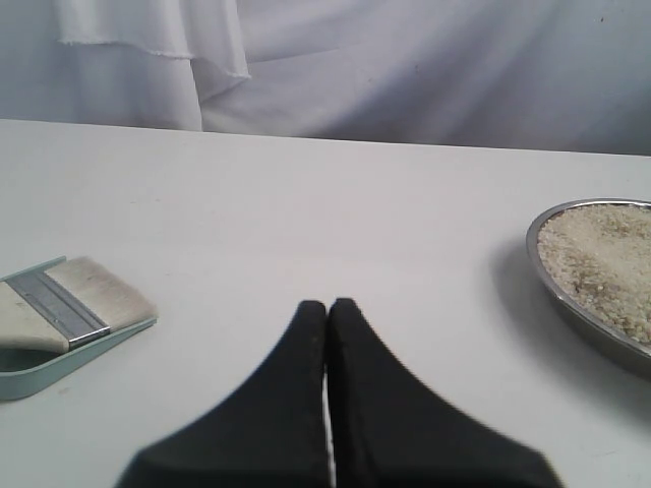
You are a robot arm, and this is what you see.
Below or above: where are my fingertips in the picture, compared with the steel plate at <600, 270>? below
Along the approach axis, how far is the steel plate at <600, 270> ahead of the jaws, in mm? ~252 millimetres
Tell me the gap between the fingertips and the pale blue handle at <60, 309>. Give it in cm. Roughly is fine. ~30 centimetres
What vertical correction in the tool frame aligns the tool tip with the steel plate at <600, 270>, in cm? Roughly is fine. down 10 centimetres
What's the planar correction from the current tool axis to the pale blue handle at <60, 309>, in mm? left 187 millimetres, then down 111 millimetres
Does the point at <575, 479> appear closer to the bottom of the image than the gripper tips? yes
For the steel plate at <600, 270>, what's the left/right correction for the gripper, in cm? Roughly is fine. right 21 centimetres
